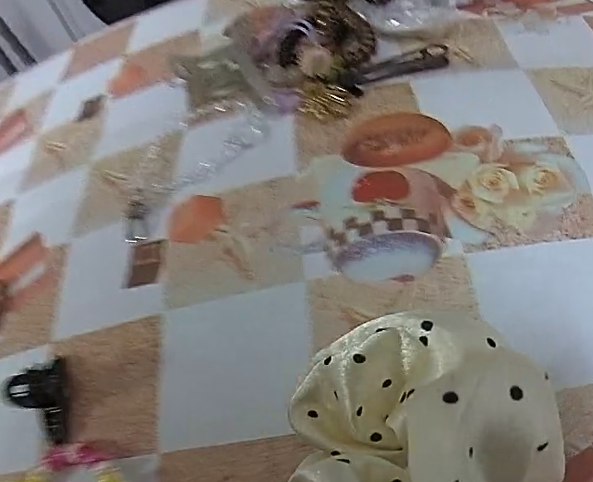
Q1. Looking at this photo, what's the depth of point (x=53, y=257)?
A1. Approx. 27.0 centimeters

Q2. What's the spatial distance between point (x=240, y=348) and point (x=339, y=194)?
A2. Approx. 8.4 centimeters

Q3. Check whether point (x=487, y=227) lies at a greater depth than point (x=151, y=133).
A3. No

